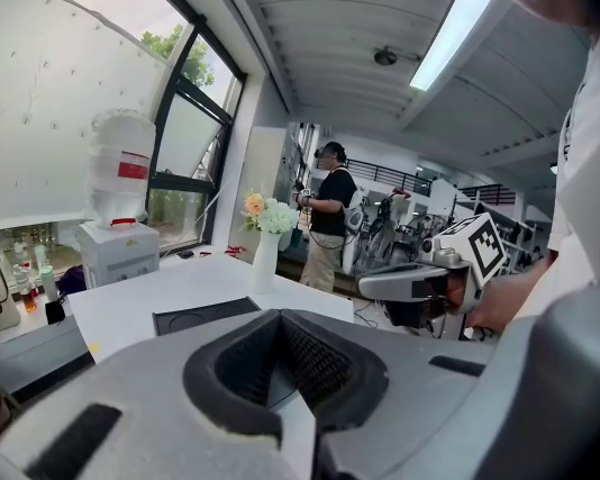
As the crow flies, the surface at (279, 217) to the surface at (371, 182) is 530.5 cm.
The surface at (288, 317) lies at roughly 10.2 cm from the camera.
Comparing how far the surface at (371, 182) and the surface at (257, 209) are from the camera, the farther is the surface at (371, 182).
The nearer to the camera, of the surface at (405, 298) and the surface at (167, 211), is the surface at (405, 298).
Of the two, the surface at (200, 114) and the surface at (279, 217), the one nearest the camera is the surface at (279, 217).
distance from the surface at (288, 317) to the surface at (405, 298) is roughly 14.2 cm
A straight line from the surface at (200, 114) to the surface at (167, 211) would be 107.0 cm long.
